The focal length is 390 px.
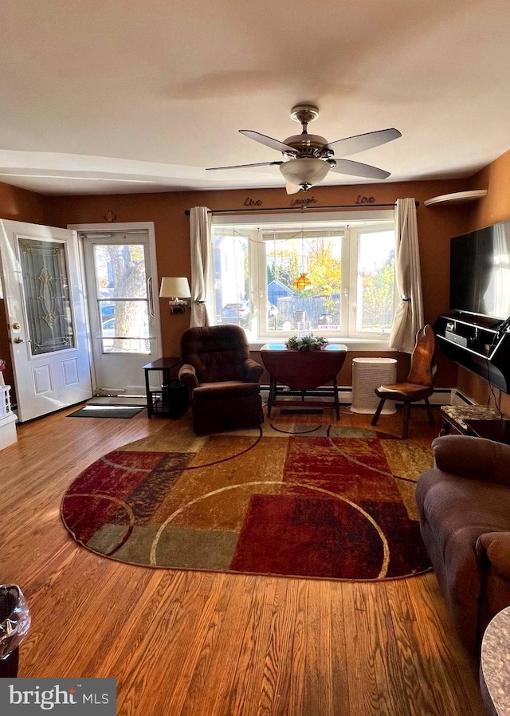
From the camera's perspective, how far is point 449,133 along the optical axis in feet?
8.79

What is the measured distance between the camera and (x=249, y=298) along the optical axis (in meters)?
4.58

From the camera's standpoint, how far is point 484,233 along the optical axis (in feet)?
10.1

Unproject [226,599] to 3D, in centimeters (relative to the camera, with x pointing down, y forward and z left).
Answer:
(104, 170, 12)

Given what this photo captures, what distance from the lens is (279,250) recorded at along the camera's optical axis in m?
4.45

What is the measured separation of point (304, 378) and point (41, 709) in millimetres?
3094

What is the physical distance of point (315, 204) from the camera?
13.6 ft

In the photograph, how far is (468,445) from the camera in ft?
5.80

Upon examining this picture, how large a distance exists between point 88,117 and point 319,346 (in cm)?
262

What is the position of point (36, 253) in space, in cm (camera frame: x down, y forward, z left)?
(-108, 409, 228)

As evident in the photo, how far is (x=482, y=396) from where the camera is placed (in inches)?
138

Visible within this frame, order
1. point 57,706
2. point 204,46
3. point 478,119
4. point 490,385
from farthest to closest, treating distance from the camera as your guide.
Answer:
point 490,385
point 478,119
point 204,46
point 57,706

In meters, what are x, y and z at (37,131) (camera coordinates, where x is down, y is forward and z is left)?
(-1.45, 2.53, 1.40)

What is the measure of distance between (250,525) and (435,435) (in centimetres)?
205

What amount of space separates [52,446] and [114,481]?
3.30 ft

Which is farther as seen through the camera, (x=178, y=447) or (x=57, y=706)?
(x=178, y=447)

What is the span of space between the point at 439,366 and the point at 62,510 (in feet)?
12.3

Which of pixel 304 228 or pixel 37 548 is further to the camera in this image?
pixel 304 228

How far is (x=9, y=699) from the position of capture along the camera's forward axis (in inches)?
42.3

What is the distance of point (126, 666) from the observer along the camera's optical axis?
1.40 metres

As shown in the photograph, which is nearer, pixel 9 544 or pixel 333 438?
pixel 9 544

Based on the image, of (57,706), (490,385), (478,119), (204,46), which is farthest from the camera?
(490,385)

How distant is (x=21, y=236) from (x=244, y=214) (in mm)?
2256
